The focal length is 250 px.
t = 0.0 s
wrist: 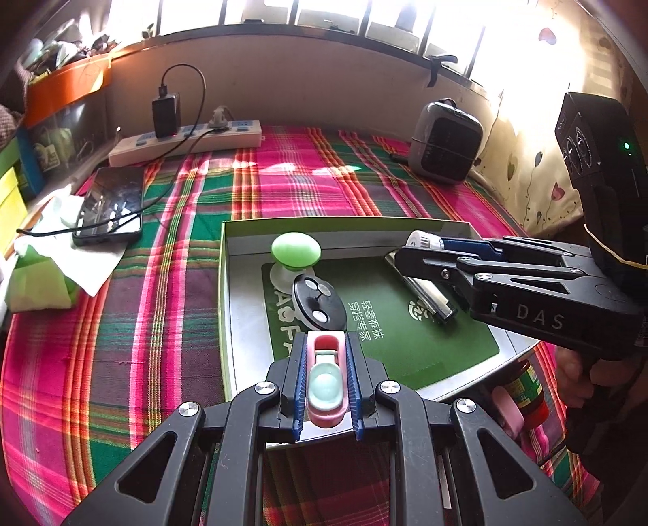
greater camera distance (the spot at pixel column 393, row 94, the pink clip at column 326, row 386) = The spot at pixel column 393, row 94.
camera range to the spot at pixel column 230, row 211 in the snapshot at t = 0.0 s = 23 cm.
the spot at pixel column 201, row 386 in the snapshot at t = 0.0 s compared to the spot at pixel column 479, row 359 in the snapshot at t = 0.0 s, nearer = The spot at pixel column 201, row 386 in the snapshot at t = 0.0 s.
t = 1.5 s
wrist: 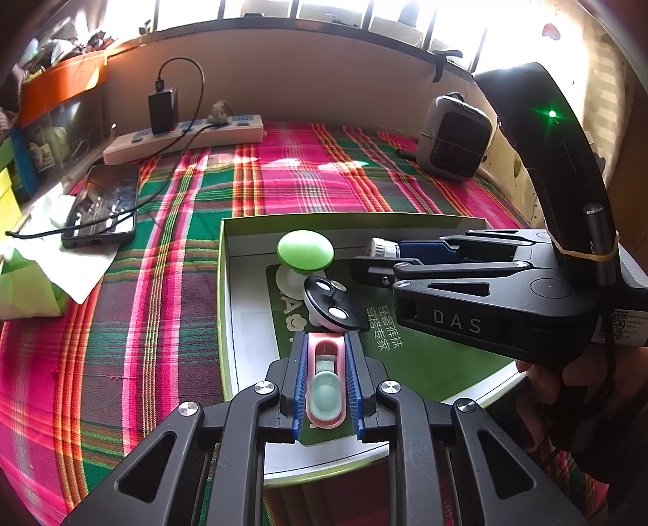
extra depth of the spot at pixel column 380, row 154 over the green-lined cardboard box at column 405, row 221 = 17 cm.
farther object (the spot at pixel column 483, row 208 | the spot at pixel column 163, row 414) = The spot at pixel column 483, row 208.
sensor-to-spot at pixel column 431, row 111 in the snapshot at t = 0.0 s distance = 29 cm.
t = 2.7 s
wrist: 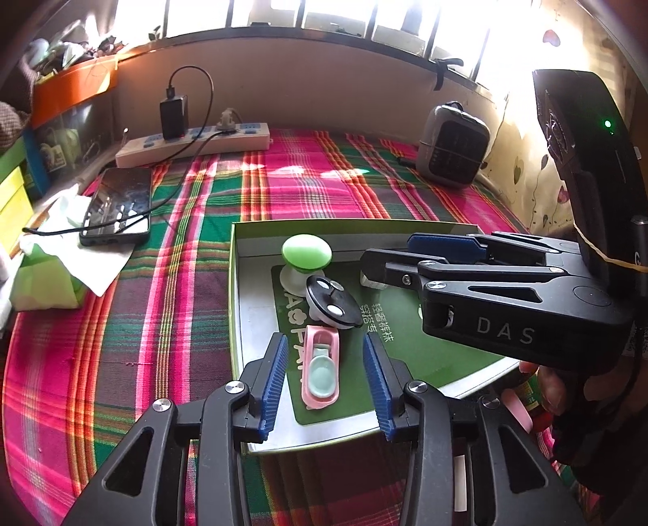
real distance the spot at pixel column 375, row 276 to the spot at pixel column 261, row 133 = 31 cm.
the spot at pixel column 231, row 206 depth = 23 cm.
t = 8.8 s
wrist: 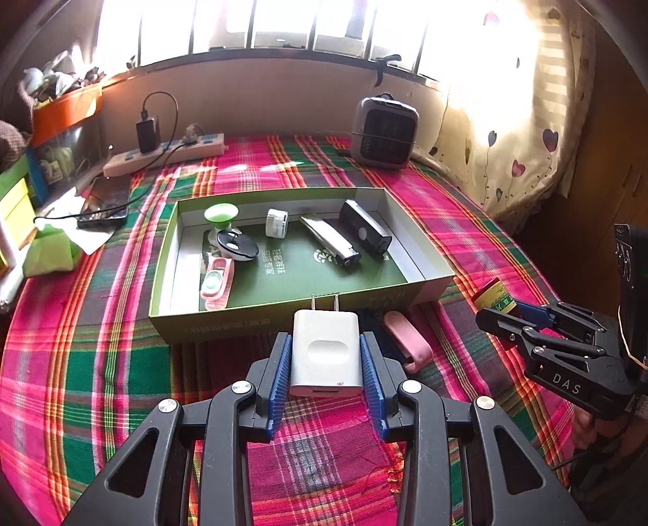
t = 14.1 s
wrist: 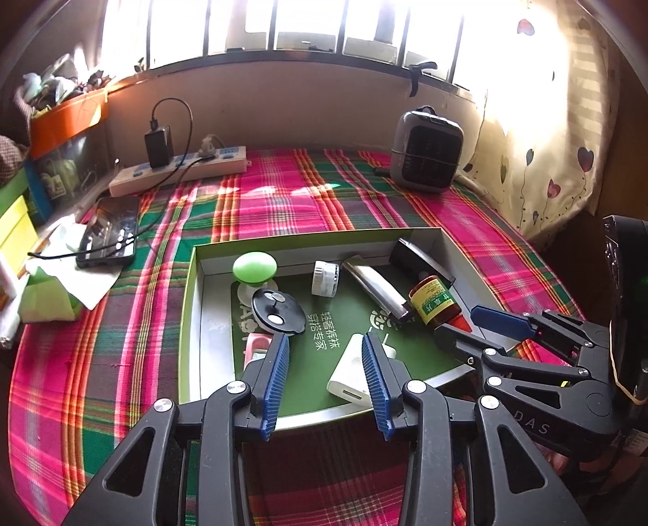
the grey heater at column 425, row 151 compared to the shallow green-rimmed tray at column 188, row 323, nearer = The shallow green-rimmed tray.
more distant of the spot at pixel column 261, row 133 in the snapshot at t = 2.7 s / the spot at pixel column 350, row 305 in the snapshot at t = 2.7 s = The spot at pixel column 261, row 133 in the snapshot at t = 2.7 s.
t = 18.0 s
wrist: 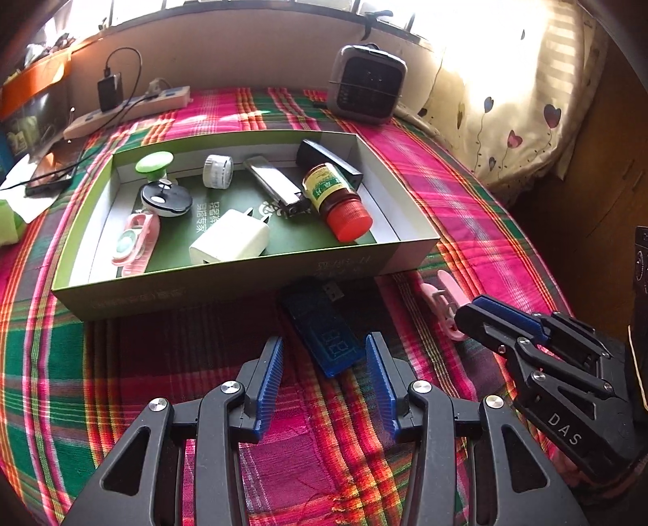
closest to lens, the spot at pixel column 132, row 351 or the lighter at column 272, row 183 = The spot at pixel column 132, row 351.
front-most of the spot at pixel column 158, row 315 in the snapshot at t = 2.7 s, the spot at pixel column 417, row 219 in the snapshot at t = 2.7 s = The spot at pixel column 158, row 315 in the snapshot at t = 2.7 s.
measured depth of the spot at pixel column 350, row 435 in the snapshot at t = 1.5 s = 11 cm.
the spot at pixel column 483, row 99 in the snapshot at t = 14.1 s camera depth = 40 cm.
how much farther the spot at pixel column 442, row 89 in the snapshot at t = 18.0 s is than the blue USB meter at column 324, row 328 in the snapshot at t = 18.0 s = 32 cm.
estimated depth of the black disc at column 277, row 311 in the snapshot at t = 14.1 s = 17 cm.
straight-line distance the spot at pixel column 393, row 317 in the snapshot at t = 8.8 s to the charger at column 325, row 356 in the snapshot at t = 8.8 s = 9 cm.
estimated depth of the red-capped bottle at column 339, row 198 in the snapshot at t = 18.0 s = 16 cm.
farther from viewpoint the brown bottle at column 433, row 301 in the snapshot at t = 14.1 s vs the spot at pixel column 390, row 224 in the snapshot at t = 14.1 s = The spot at pixel column 390, row 224 in the snapshot at t = 14.1 s.
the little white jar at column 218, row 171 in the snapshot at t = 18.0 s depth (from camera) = 17 cm.
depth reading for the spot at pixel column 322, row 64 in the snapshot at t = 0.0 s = 36 cm.
